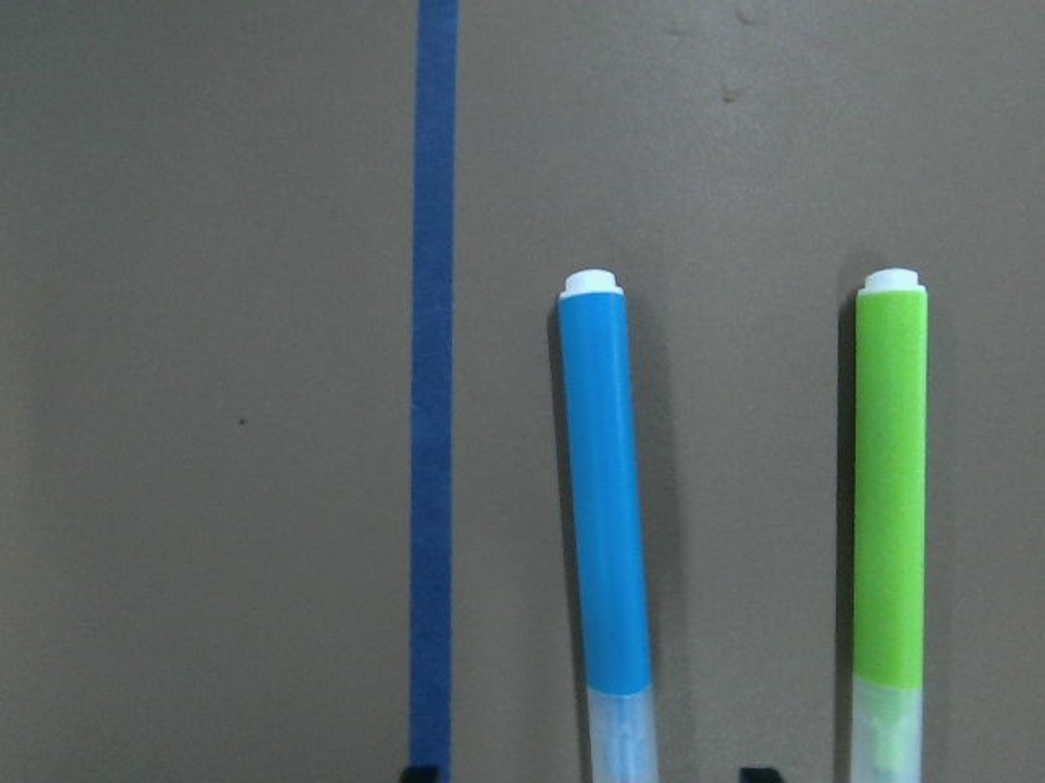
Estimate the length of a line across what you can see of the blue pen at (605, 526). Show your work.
Actual size ≈ 1.5 cm
Edge pixels: (574, 529), (639, 524)
Apparent size = sqrt((639 - 574)^2 + (529 - 524)^2) = 65 px
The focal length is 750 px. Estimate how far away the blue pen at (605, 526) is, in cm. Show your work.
Depth = focal length * actual size / apparent size = 750 * 1.5 / 65 = 17.3 cm
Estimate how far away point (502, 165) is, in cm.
19.0
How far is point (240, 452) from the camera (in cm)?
18.5
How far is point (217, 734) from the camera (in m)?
0.182
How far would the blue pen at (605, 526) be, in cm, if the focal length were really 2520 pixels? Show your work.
Depth = focal length * actual size / apparent size = 2520 * 1.5 / 65 = 58.2 cm
